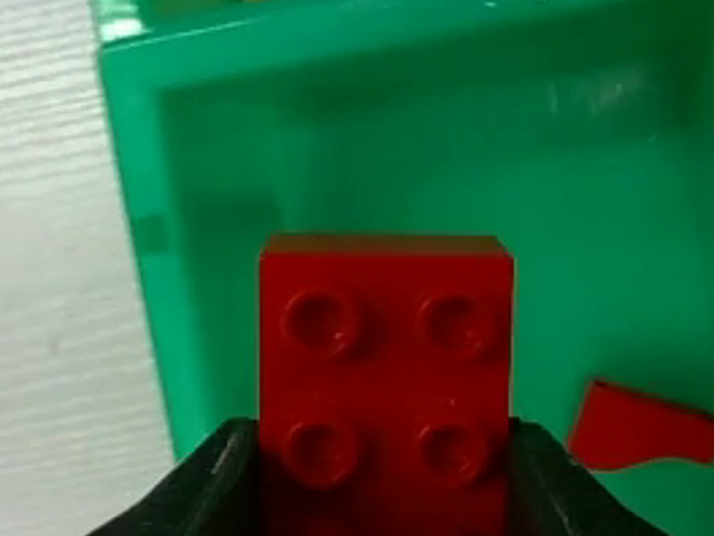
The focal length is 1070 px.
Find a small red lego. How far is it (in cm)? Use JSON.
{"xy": [626, 429], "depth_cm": 24.8}
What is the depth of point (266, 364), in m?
0.133
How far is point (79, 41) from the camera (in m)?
0.276
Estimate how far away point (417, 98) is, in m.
0.256
